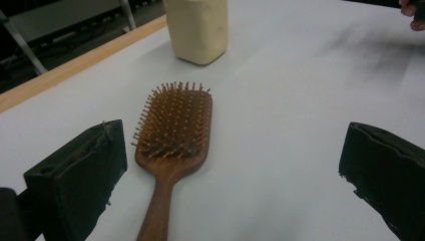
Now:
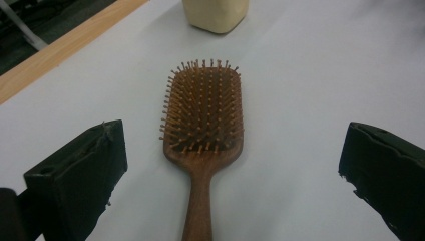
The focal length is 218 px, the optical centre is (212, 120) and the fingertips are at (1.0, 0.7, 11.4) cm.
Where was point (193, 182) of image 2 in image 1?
[157, 184]
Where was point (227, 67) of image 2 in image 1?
[199, 88]
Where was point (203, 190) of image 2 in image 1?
[165, 191]
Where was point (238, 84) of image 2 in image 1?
[207, 102]
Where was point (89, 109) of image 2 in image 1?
[75, 121]
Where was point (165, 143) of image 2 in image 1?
[137, 149]
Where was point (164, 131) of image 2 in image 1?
[138, 139]
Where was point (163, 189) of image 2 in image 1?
[130, 191]
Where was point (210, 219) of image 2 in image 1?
[168, 218]
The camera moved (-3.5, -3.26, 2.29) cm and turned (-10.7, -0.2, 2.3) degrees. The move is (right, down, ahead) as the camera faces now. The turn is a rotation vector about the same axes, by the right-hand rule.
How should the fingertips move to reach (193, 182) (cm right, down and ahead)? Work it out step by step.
In image 1: (157, 184)
Lens distortion: small
Without the rotation = (157, 184) rotated by (10.7, 0.2, -2.3) degrees = (162, 144)
Shift in y = 144 - 182 = -38 px
Pixels from centre = 144 - 120 = 24 px
Depth = (focal length × move down - pixels from centre × move ahead) / shift = (218 × (-3.26) - 24 × 2.29) / (-38) = (-710.68 - 54.96) / (-38) = -765.64 / (-38) = 20.1 cm
Right of the camera = (x - centre x) × depth / focal length = (193 - 212) × 20.1 / 218 = -1.8 cm
Down from the camera = (y - centre y) × depth / focal length = (182 - 120) × 20.1 / 218 = 5.7 cm
From the fingertips = (right, down, depth) - fingertips = (-1.8, 5.7, 20.1) - (1.0, 0.7, 11.4) = (-2.8, 5.0, 8.7) cm
Between the fingers? no
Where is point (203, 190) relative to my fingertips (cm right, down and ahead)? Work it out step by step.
In image 1: (165, 191)
Lens distortion: small
Without the rotation = (165, 191) rotated by (10.7, 0.2, -2.3) degrees = (170, 150)
Shift in y = 150 - 190 = -40 px
Pixels from centre = 150 - 120 = 30 px
Depth = (focal length × move down - pixels from centre × move ahead) / shift = (218 × (-3.26) - 30 × 2.29) / (-40) = (-710.68 - 68.7) / (-40) = -779.38 / (-40) = 19.5 cm
Right of the camera = (x - centre x) × depth / focal length = (203 - 212) × 19.5 / 218 = -0.8 cm
Down from the camera = (y - centre y) × depth / focal length = (190 - 120) × 19.5 / 218 = 6.3 cm
From the fingertips = (right, down, depth) - fingertips = (-0.8, 6.3, 19.5) - (1.0, 0.7, 11.4) = (-1.8, 5.6, 8.1) cm
Between the fingers? no
